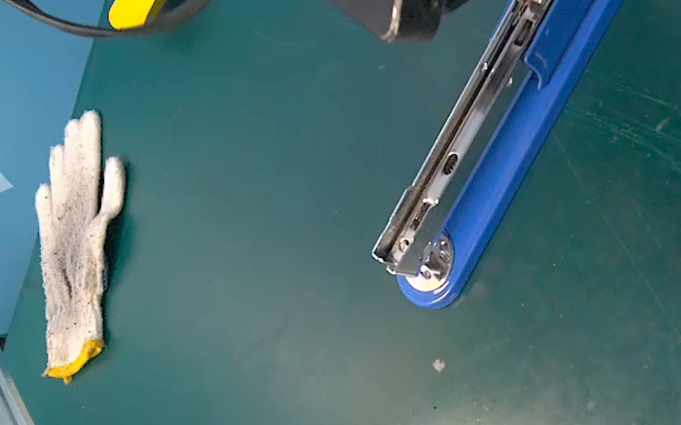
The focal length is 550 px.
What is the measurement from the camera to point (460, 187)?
0.700ft

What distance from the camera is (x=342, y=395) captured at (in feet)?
0.907

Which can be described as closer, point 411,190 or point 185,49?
point 411,190

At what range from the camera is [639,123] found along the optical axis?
19.2 cm

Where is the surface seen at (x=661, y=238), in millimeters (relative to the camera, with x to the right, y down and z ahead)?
(115, 8, 178)

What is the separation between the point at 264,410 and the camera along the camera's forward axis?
0.317m

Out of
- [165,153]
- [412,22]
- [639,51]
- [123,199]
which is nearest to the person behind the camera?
[412,22]

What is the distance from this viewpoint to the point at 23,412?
1.853 ft

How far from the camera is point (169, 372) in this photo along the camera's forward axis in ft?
1.299

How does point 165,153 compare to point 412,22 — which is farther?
point 165,153

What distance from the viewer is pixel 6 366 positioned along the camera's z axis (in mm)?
620

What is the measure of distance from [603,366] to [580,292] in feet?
0.089

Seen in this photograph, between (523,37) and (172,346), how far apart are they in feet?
1.014

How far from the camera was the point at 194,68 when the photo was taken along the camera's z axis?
0.442 m

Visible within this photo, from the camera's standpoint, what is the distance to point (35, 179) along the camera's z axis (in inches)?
25.47

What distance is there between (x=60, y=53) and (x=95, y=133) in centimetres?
13.6

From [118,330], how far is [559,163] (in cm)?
37.2

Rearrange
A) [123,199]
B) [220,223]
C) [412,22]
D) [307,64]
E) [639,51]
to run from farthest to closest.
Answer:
[123,199] → [220,223] → [307,64] → [639,51] → [412,22]

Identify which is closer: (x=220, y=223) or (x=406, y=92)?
(x=406, y=92)

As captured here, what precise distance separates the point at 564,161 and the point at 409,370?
11.2 cm

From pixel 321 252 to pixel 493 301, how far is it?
11.1 centimetres

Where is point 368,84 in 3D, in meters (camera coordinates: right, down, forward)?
(0.018, -0.064, 0.304)

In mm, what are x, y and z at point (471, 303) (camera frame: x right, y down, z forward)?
(59, 37, 231)
